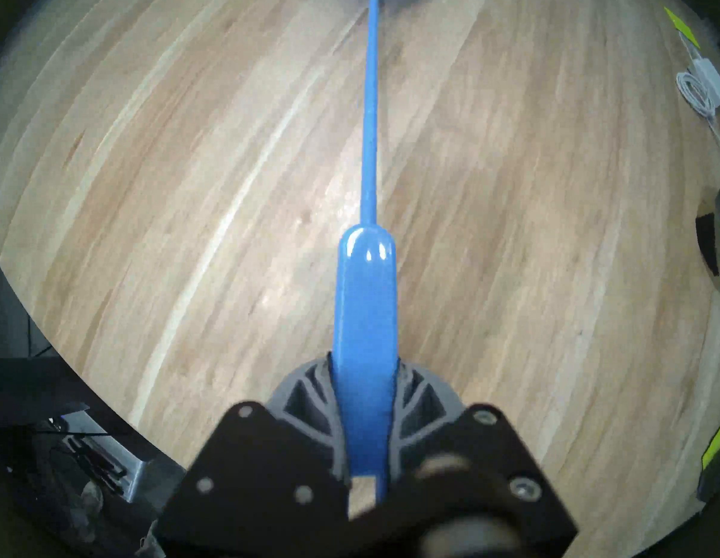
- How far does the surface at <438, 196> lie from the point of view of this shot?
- ~214 mm
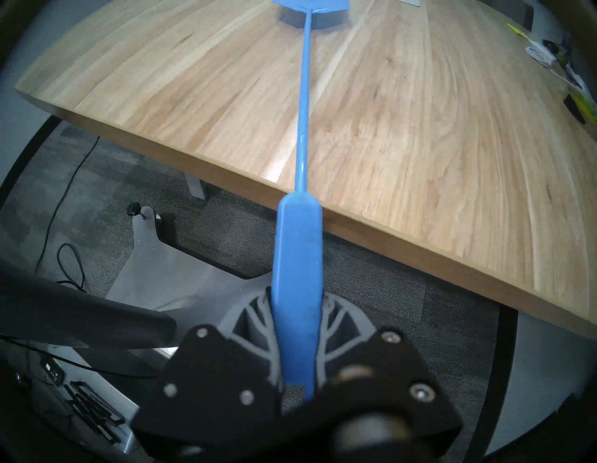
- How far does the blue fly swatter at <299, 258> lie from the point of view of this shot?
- ~108 mm
